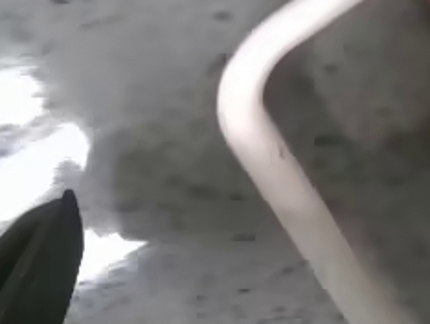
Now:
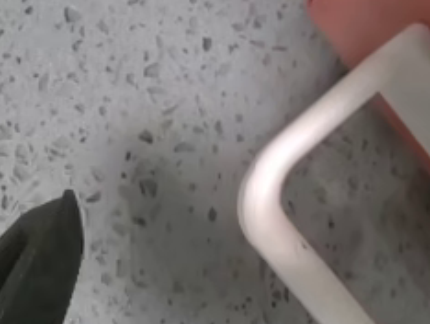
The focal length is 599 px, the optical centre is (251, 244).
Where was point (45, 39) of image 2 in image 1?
out of view
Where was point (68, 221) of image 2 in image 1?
on the gripper
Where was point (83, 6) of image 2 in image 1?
out of view
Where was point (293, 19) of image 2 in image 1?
out of view
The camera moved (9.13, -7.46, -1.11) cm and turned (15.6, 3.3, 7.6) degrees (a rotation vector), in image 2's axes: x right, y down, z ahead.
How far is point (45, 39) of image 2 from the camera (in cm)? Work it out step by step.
Same point in image 1: out of view, so can't triangulate
Depth ~ 16.2 cm
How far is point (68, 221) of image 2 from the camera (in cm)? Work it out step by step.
Same point in image 1: it moves with the camera, so can't triangulate
Depth ~ 11.8 cm
